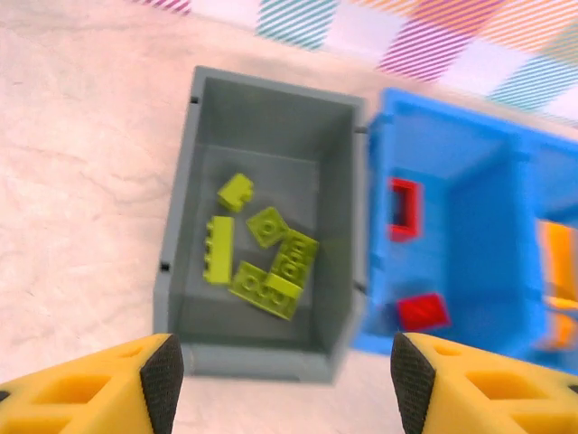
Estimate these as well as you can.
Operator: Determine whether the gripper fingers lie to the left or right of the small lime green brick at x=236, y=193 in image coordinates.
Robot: right
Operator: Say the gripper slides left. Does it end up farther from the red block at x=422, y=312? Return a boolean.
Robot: True
